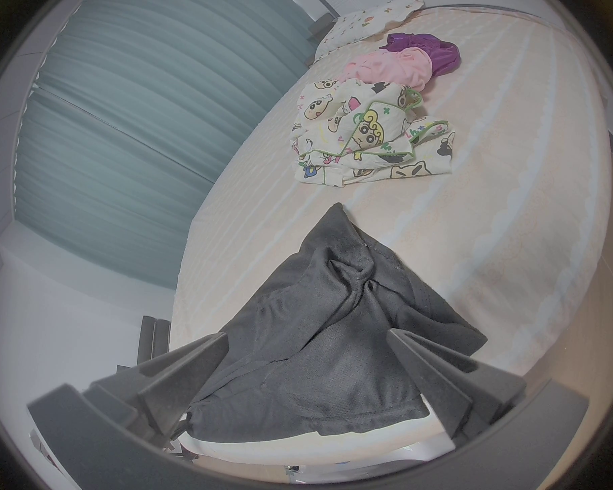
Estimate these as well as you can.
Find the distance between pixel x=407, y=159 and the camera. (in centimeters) Maybe 16.6 centimeters.
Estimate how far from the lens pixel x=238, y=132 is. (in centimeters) That's 127.5 centimeters.
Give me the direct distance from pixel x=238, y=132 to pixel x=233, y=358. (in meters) Looks like 1.611 meters.
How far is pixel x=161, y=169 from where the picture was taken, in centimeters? The depth is 119.8 centimeters.
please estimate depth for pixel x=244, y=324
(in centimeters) I'd say 25.5 centimeters.
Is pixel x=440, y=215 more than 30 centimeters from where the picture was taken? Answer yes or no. No.
